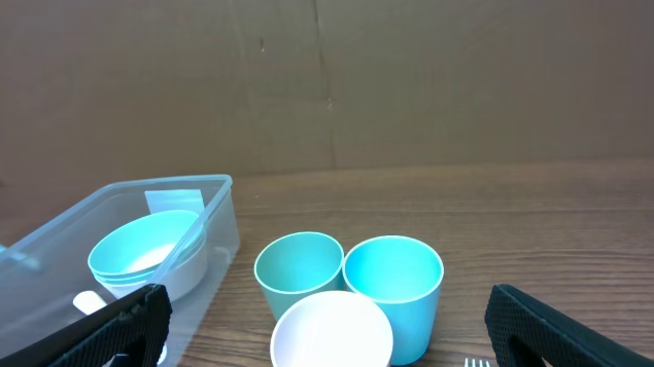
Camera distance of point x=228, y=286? About 386 millimetres.
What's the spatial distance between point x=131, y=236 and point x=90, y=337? Looks like 392 millimetres.
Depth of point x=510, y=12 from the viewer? Point x=510, y=12 sits about 479 millimetres away.
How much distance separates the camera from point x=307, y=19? It's roughly 524 millimetres from the lens.
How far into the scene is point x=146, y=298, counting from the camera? It's roughly 85 millimetres from the lens.
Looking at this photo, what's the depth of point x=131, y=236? The camera is 405 millimetres from point x=131, y=236.
